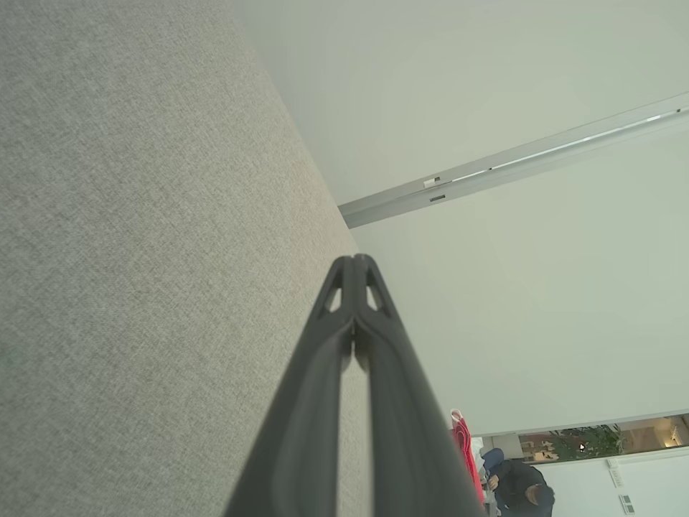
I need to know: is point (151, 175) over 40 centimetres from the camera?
No.
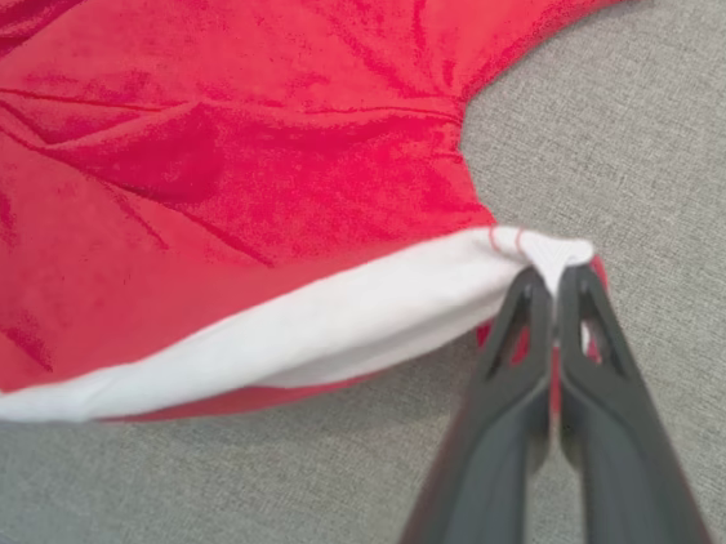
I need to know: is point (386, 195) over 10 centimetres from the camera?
Yes.
